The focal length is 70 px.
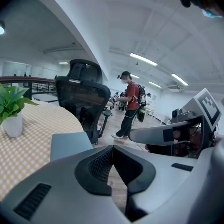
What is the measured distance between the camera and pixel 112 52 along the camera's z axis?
2940 millimetres

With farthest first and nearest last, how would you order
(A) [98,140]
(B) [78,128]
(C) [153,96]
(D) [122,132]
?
1. (C) [153,96]
2. (D) [122,132]
3. (A) [98,140]
4. (B) [78,128]

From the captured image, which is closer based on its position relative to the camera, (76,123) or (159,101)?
(76,123)

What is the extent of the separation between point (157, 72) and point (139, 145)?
4.588 m

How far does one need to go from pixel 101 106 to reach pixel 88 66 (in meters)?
0.316

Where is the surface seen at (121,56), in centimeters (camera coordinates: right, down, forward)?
(56.4, -321.6, 315.4)

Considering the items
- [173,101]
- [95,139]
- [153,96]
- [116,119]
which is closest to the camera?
[95,139]

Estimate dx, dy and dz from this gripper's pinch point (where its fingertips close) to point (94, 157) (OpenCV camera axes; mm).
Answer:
(-28, -5, -47)

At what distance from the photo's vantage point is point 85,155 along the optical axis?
6.3cm

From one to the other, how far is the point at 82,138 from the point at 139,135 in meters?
0.243

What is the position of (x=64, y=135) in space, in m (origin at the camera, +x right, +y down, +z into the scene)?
(-0.197, 0.099, 0.231)

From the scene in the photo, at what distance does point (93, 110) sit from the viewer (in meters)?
0.559

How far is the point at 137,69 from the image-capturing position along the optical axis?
4.014 meters

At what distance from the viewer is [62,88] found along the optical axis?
46.6cm

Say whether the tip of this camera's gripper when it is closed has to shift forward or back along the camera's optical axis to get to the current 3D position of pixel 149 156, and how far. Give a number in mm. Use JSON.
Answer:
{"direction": "back", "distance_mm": 52}

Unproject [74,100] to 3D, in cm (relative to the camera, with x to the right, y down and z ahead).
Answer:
(-33.0, -9.8, 52.7)

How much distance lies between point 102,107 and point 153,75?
541.8cm

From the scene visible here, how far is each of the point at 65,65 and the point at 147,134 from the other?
665.9 cm

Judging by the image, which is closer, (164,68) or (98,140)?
(98,140)

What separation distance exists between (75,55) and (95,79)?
15.370ft

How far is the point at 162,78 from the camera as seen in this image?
12.848ft

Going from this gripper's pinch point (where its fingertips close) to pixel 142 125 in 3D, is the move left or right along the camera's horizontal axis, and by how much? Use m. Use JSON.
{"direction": "right", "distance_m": 1.329}

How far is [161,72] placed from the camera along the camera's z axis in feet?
10.847

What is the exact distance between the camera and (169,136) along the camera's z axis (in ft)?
0.242

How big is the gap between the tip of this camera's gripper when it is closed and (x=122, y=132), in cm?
153.0

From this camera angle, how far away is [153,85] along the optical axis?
472.2cm

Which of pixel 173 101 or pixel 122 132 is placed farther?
pixel 173 101
